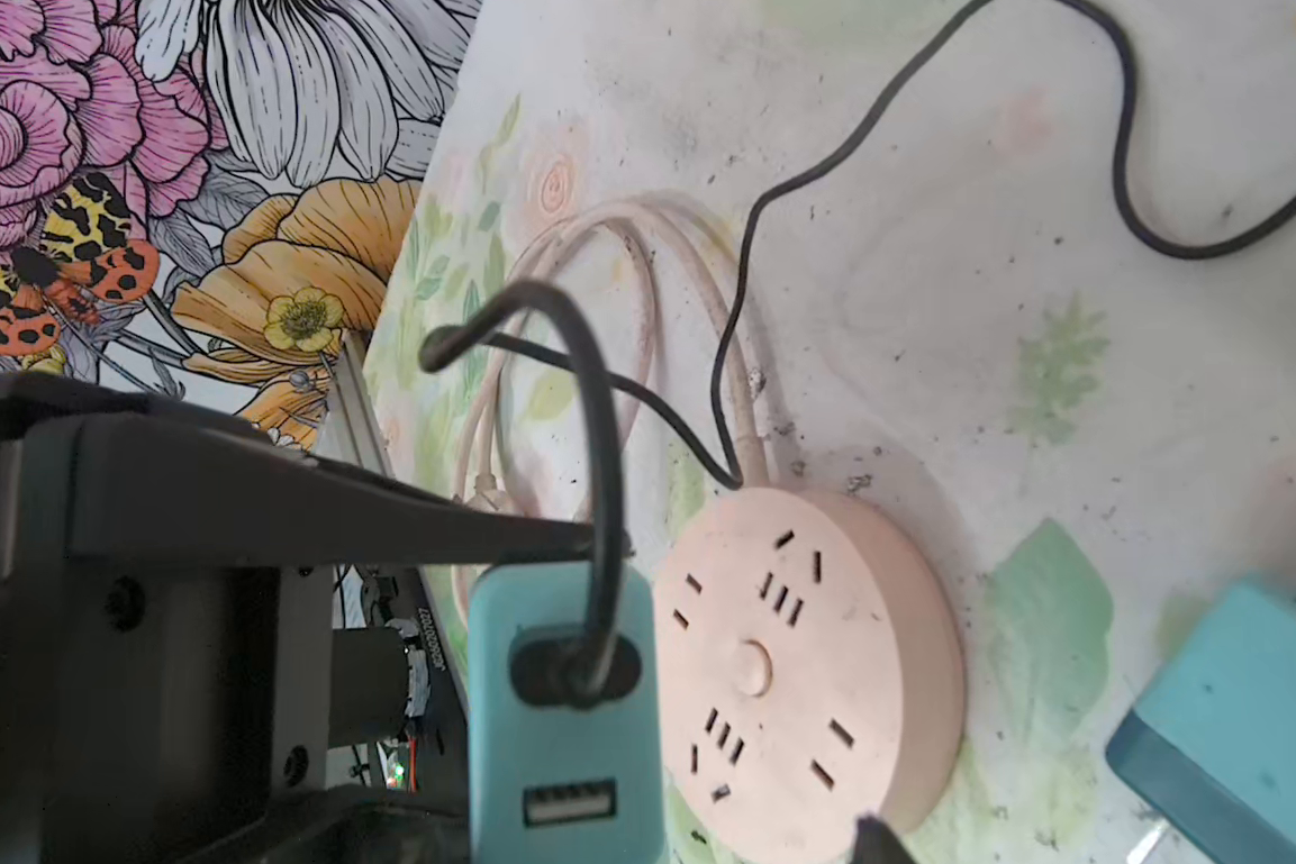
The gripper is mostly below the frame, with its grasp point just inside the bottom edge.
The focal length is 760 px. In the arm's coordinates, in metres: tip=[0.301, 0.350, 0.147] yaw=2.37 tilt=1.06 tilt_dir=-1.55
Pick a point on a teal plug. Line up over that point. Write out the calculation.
Teal plug: at (560, 735)
Going straight down, the gripper lands at: (1100, 732)
Error right in the picture ≈ -0.013 m
Error up in the picture ≈ 0.013 m
Picture right, in the arm's axes = (cos(yaw), sin(yaw)) = (cos(2.37), sin(2.37)) = (-0.717, 0.697)
Picture up, in the arm's axes = (-sin(yaw), cos(yaw)) = (-0.697, -0.717)
Move = error right × picture right + error up × picture up = -0.013 × (-0.717, 0.697) + 0.013 × (-0.697, -0.717) = (0.000, -0.018) m
New position = tip + move = (0.301, 0.350) + (0.000, -0.018) = (0.301, 0.332) m
Distance to move = √(0.000² + (-0.018)²) = 0.018 m
Lined up to begin with (within 0.02 m)? 0.018 < 0.02, so yes
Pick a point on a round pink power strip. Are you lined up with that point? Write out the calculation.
Round pink power strip: at (800, 674)
Going straight down, the gripper lands at: (1100, 732)
Error right in the picture ≈ -0.064 m
Error up in the picture ≈ 0.009 m
Picture right, in the arm's axes = (cos(yaw), sin(yaw)) = (cos(2.37), sin(2.37)) = (-0.717, 0.697)
Picture up, in the arm's axes = (-sin(yaw), cos(yaw)) = (-0.697, -0.717)
Move = error right × picture right + error up × picture up = -0.064 × (-0.717, 0.697) + 0.009 × (-0.697, -0.717) = (0.040, -0.051) m
New position = tip + move = (0.301, 0.350) + (0.040, -0.051) = (0.341, 0.299) m
Distance to move = √(0.040² + (-0.051)²) = 0.065 m
Lined up (within 0.02 m)? 0.065 ≥ 0.02, so no
